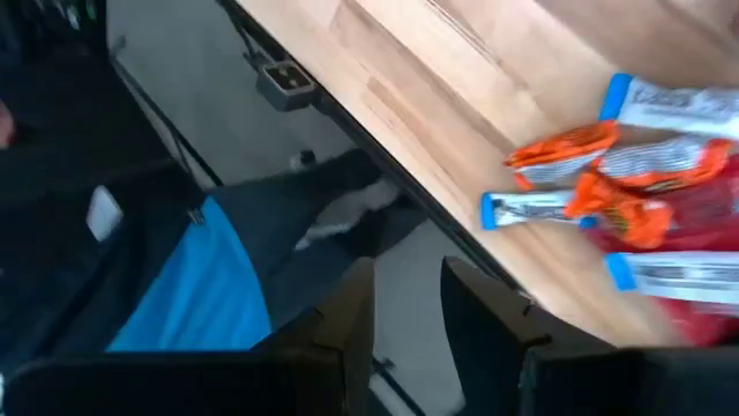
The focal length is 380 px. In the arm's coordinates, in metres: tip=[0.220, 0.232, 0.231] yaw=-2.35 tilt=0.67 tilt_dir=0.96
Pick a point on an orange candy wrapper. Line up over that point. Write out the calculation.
Orange candy wrapper: at (637, 215)
Spot straight below the gripper: (592, 120)
Gap right in the picture ≈ 0.046 m
Gap up in the picture ≈ -0.055 m
Picture right, in the arm's axes = (cos(yaw), sin(yaw)) = (cos(-2.35), sin(-2.35)) = (-0.703, -0.711)
Picture up, in the arm's axes = (-sin(yaw), cos(yaw)) = (0.711, -0.703)
Move = gap right · picture right + gap up · picture up = 0.046 · (-0.703, -0.711) + (-0.055) · (0.711, -0.703) = (-0.071, 0.006) m
Target = tip + move = (0.220, 0.232) + (-0.071, 0.006) = (0.149, 0.238) m
Length of the move = √((-0.071)² + 0.006²) = 0.071 m
Lined up to begin with (within 0.02 m)? 0.071 ≥ 0.02, so no
